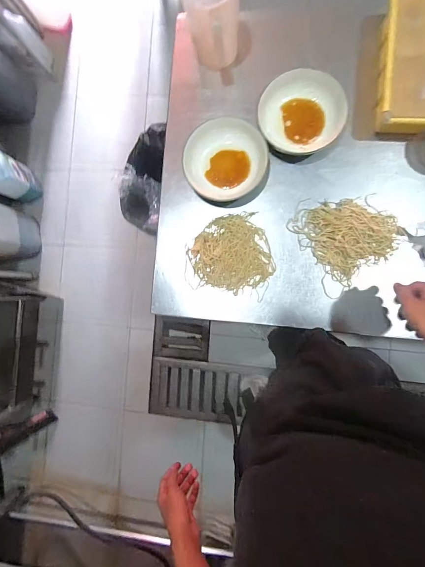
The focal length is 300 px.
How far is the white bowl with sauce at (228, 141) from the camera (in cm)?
63.7
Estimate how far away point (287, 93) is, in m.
0.595
